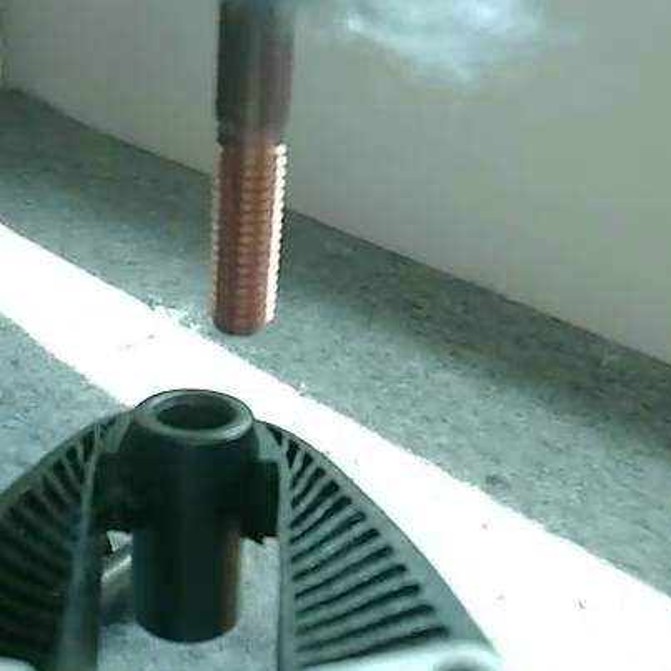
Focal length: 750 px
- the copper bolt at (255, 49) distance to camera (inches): 4
